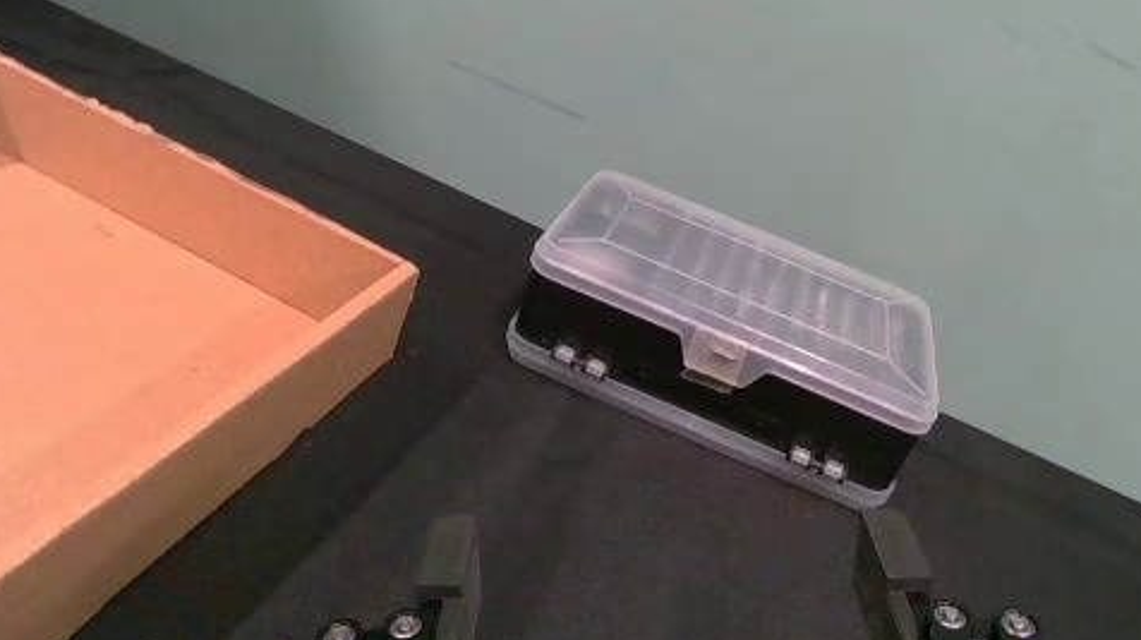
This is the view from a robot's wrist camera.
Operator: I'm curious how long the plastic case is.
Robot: about 15.2 centimetres
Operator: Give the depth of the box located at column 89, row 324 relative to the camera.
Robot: about 30.5 centimetres
